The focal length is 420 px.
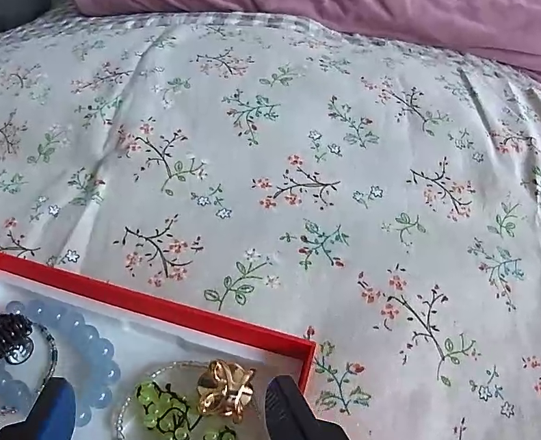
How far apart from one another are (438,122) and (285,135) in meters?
0.133

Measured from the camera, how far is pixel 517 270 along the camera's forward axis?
25.8 cm

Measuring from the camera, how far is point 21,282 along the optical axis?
18.9 centimetres

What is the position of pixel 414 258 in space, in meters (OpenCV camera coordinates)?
(0.093, 0.022, 0.259)

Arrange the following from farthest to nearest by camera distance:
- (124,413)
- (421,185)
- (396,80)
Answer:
(396,80) > (421,185) > (124,413)

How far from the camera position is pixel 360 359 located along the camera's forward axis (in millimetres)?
214

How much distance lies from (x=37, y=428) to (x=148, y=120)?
28.1 centimetres

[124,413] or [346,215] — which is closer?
[124,413]

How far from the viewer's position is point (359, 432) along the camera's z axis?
0.612ft

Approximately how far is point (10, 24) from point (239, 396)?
2.462 ft

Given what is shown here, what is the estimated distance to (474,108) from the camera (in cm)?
35.2

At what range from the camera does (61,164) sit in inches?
12.41

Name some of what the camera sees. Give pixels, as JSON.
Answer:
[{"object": "green bracelet", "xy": [180, 434]}, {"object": "blue bracelet", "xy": [88, 352]}]

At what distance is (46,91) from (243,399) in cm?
34.5

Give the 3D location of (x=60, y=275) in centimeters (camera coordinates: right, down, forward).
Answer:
(-9.9, 2.5, 18.1)

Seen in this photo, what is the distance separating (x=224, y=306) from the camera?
23.2 cm

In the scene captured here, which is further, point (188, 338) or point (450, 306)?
point (450, 306)

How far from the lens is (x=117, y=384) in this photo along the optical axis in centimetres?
16.2
